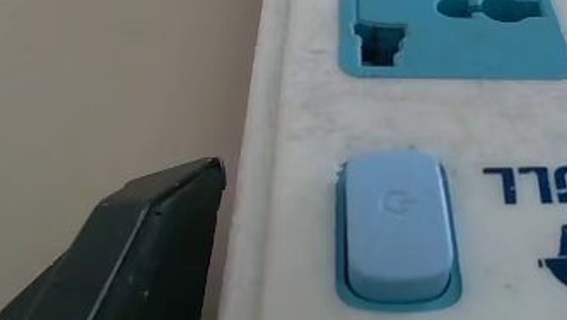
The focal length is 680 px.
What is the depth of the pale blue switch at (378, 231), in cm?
6.9
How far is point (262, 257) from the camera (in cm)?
7.0
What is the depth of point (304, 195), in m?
0.076
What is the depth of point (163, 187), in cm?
8.6
